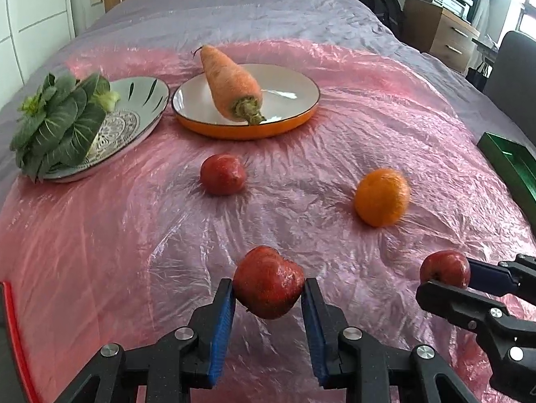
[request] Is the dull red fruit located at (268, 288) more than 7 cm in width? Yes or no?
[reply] No.
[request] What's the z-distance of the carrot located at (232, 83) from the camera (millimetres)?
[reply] Approximately 213 mm.
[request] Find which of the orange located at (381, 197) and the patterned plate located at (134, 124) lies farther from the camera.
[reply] The patterned plate.
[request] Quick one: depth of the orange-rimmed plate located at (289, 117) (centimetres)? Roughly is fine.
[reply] Approximately 23 cm.
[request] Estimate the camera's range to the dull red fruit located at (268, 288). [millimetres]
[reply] Approximately 105 mm.
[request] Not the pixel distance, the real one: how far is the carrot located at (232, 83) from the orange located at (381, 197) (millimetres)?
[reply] Approximately 168 mm.
